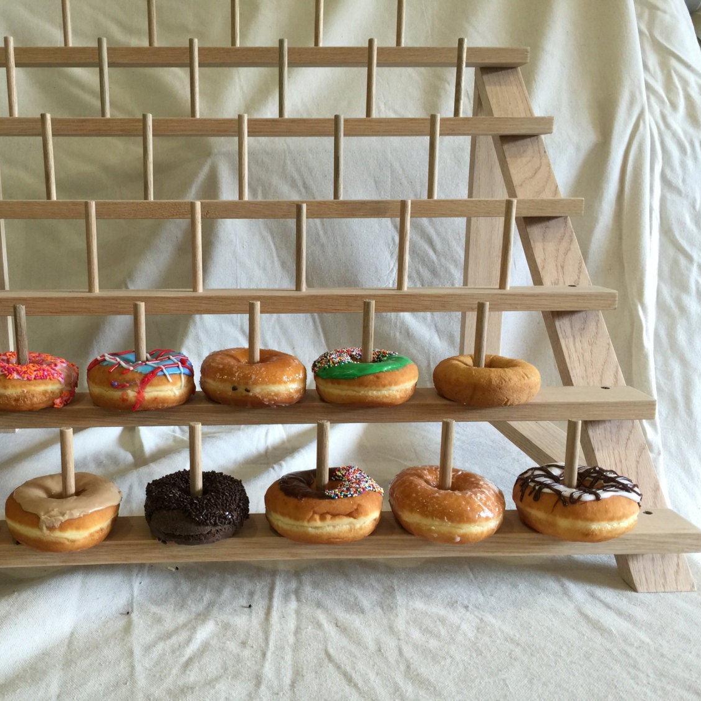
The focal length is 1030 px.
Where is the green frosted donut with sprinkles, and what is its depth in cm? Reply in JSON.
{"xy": [354, 364], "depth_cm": 81.2}
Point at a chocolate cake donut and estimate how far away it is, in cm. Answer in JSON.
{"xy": [195, 510], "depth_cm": 80.5}
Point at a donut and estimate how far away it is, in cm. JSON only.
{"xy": [577, 503], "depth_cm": 79.6}
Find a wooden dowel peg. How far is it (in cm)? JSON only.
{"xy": [507, 242], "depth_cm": 84.6}
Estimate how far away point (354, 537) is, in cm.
80.9
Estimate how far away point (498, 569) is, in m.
0.872
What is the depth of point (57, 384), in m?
0.803
